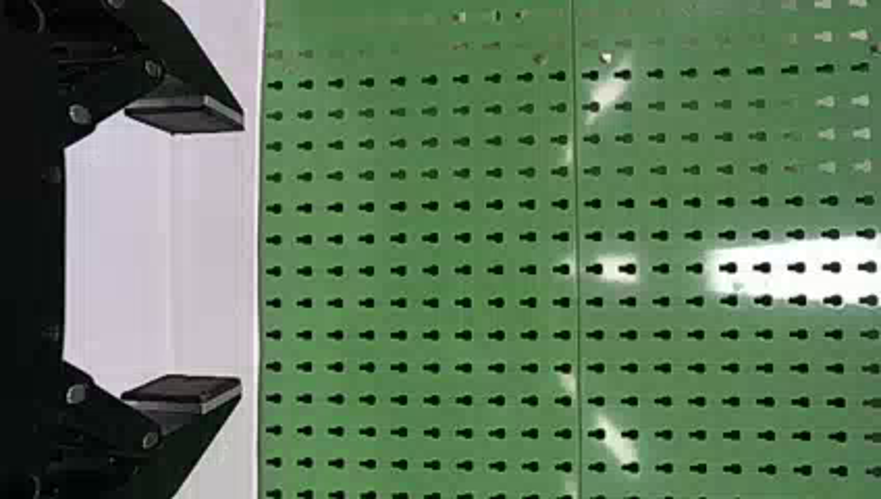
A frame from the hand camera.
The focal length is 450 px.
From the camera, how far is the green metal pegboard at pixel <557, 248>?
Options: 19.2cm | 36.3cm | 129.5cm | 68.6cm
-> 68.6cm
